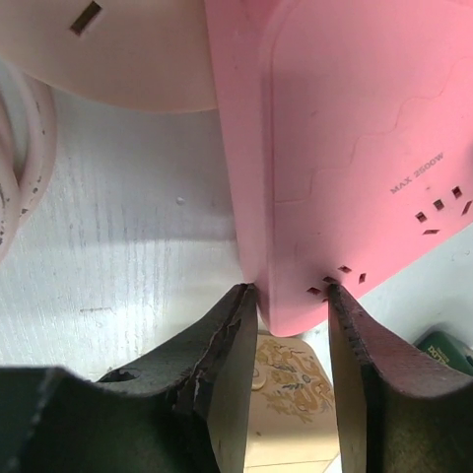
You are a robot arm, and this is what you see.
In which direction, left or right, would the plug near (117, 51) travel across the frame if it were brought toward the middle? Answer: right
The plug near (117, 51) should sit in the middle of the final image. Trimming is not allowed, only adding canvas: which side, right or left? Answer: left
